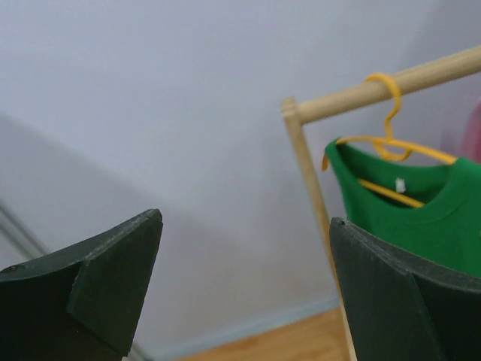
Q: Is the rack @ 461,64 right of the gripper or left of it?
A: right
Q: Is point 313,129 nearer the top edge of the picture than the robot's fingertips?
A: yes
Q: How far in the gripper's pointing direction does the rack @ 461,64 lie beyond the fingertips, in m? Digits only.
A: 0.224
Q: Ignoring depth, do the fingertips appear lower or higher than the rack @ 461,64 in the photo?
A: lower
